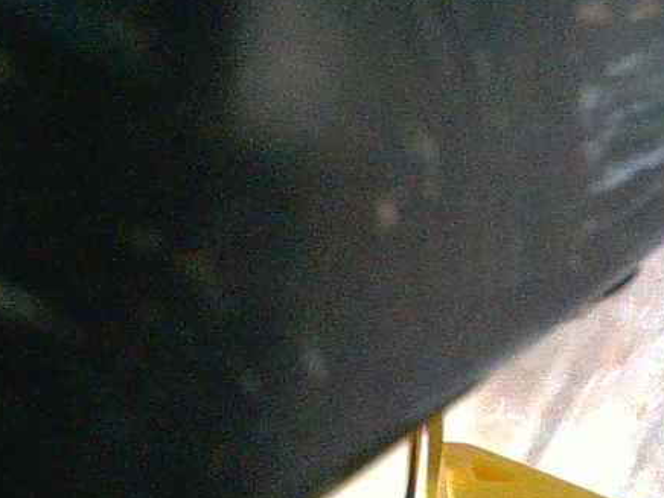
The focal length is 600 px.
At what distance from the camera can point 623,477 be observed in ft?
0.966

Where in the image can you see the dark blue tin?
(314, 188)

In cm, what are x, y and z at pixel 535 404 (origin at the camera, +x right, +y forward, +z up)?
(7.4, 21.5, -5.6)

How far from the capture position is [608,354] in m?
0.250

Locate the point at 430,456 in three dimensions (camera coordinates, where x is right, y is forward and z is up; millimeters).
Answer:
(14, 84, -29)

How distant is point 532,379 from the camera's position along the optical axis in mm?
210

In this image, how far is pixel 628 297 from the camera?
0.252 metres

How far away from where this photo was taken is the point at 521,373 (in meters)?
0.204

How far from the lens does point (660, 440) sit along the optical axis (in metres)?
0.322

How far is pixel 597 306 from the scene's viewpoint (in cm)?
23.4

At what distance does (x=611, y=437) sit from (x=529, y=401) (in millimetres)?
91

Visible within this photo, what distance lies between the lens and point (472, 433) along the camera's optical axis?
190mm
